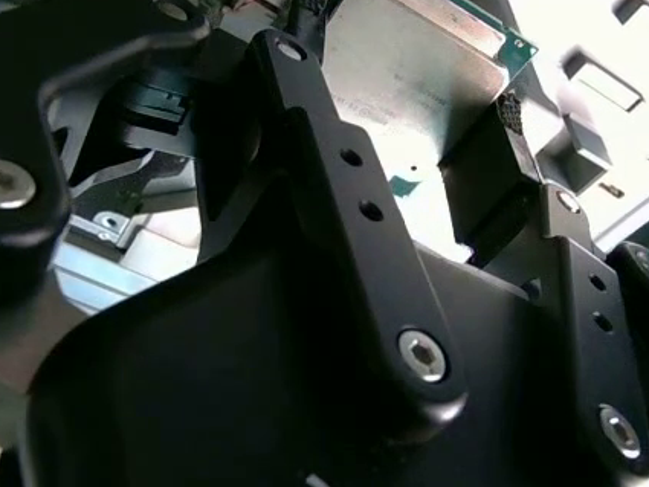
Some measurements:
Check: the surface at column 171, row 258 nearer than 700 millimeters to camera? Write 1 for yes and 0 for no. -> 1
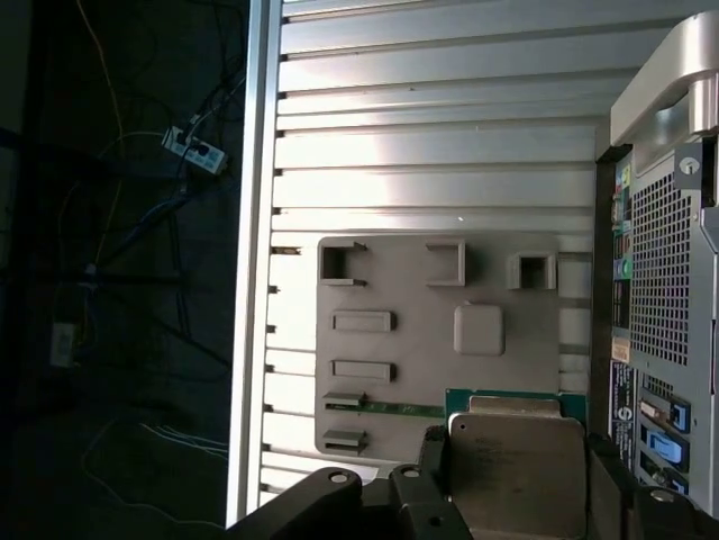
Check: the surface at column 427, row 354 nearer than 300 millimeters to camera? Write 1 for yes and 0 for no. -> 0
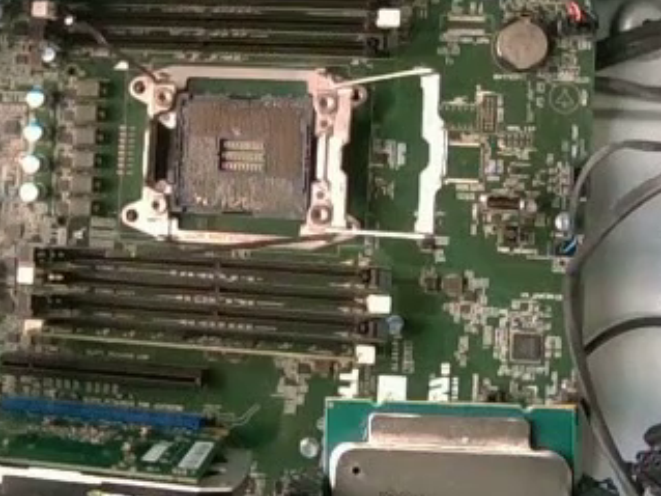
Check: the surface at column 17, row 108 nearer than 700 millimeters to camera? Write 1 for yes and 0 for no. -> 1
